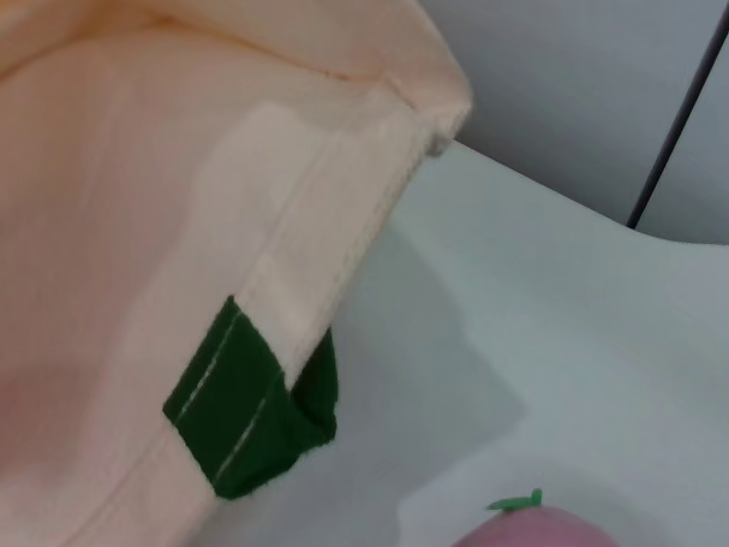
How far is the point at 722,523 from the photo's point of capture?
8.63 inches

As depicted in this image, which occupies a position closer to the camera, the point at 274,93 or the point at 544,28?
the point at 274,93

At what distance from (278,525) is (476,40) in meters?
0.211

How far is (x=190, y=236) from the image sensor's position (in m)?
0.215

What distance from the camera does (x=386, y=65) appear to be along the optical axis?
0.553 ft

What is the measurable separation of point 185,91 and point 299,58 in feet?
0.157

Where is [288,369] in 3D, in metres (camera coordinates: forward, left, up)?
(0.179, 0.019, -0.024)

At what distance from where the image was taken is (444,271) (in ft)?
0.894

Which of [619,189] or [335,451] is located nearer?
[335,451]

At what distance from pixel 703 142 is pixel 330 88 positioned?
6.40 inches

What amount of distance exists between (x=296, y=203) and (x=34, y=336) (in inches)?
4.83

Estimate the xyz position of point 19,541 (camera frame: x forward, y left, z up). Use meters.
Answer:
(0.222, 0.104, -0.081)

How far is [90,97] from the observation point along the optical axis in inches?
10.01

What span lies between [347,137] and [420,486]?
0.114 metres

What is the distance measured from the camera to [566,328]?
0.258m

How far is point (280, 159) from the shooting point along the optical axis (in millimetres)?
192

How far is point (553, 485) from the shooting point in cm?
22.7

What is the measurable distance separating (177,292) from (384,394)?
7.7 cm

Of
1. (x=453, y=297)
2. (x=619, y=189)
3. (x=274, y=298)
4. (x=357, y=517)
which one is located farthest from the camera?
(x=619, y=189)

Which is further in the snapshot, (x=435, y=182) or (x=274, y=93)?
(x=435, y=182)

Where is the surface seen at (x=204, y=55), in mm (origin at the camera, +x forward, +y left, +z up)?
(228, 49, 67)

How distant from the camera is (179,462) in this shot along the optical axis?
8.31 inches

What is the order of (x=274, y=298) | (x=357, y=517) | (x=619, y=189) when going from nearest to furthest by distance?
(x=274, y=298) < (x=357, y=517) < (x=619, y=189)
